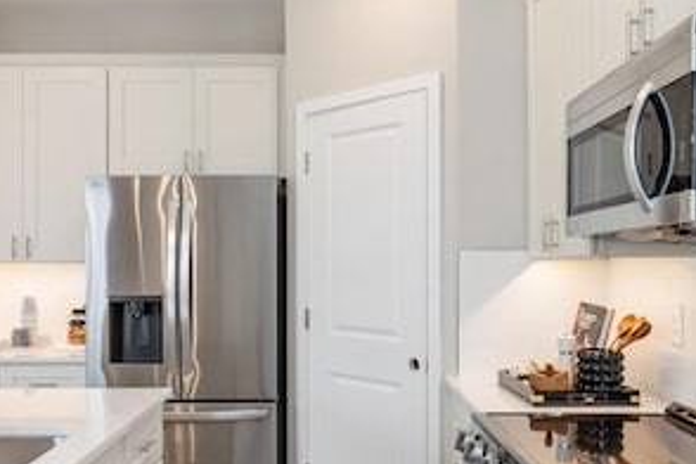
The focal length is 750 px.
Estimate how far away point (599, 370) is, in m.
2.416
